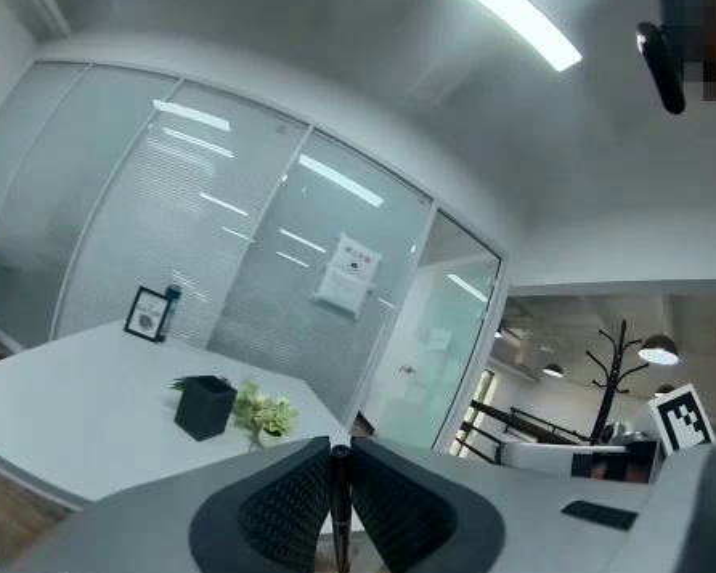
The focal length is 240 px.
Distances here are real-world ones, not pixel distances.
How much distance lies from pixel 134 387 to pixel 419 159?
2.299m

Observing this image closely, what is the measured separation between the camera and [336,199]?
1662 mm

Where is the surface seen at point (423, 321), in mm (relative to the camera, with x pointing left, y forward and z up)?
(-604, 2200, -320)

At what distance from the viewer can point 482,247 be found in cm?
224.3

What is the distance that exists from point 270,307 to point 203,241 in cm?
59.2

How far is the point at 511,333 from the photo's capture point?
3.743 metres

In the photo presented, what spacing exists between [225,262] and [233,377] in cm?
78.8

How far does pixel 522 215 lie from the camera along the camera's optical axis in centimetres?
239.2

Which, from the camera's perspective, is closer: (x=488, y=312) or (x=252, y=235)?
(x=252, y=235)

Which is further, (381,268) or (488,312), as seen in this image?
(488,312)

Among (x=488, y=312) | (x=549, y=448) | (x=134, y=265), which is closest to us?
(x=549, y=448)

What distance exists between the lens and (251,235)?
1434 mm

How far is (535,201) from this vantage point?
8.056 feet

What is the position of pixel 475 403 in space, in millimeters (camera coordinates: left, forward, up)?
(-1092, 1943, -1036)

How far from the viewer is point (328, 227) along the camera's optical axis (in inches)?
63.92

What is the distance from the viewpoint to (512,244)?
2.284 meters

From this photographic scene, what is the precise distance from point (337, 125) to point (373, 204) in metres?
0.693

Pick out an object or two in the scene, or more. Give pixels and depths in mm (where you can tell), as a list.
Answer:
- pen holder (204,405): 408 mm
- marker (339,507)
